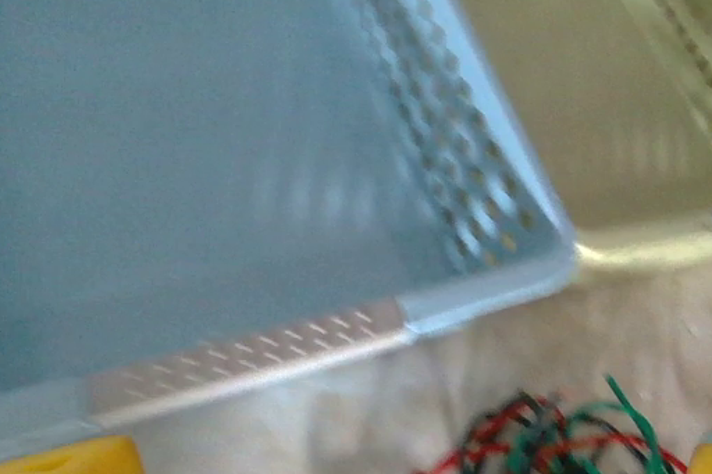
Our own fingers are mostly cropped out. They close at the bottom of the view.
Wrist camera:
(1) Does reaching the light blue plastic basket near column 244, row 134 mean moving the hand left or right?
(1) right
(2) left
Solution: (2) left
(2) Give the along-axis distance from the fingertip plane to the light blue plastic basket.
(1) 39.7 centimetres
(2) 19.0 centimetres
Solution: (2) 19.0 centimetres
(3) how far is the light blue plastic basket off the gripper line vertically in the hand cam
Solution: 1.7 centimetres up.
